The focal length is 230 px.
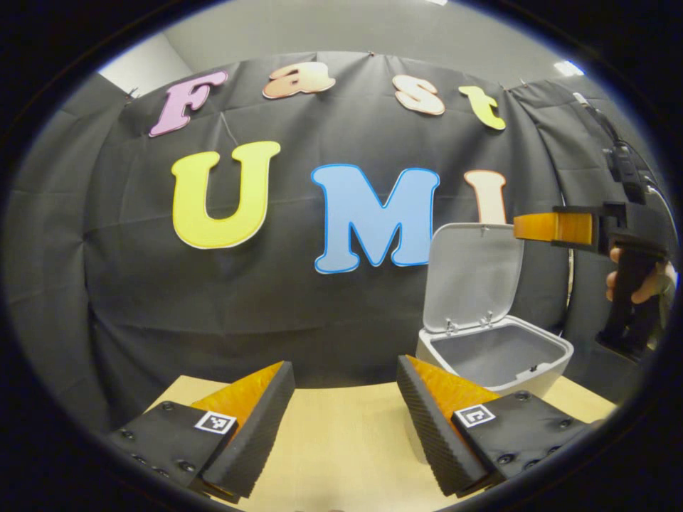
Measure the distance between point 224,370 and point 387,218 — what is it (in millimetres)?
748

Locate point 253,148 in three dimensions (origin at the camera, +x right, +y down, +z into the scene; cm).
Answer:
(-26.2, -37.1, 57.8)

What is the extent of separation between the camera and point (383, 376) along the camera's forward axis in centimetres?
65.3

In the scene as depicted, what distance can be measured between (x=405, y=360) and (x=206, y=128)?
85.9 centimetres

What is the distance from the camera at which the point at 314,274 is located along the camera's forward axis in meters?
0.612

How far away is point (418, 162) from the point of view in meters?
0.645

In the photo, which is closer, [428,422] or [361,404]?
[428,422]

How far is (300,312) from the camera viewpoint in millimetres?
608

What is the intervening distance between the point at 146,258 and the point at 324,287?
0.582 m

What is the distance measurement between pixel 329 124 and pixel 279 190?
29.6 centimetres

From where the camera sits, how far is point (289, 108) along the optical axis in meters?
0.592

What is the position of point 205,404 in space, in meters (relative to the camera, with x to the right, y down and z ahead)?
(-0.063, 0.078, 0.069)

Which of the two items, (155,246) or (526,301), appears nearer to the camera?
(155,246)

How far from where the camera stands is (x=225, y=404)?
0.074 meters

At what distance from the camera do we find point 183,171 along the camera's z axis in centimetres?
53.8

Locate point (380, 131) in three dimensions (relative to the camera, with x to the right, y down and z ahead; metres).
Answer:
(0.130, -0.457, 0.627)

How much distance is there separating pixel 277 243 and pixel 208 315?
326 millimetres

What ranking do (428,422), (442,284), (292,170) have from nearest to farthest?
(428,422) < (442,284) < (292,170)

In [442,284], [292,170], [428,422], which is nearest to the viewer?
[428,422]

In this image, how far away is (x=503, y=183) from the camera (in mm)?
675

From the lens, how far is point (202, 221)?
1.826 ft

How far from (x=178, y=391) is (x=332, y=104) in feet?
3.830

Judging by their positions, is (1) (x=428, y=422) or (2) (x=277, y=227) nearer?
(1) (x=428, y=422)
